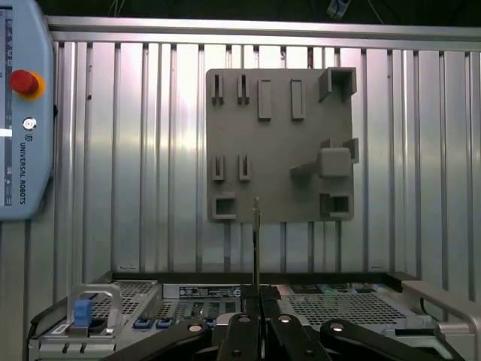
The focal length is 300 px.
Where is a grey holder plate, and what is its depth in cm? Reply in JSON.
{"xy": [282, 147], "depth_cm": 41.9}
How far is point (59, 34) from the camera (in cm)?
42.0
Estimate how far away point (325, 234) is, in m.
0.425
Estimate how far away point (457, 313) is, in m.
0.276
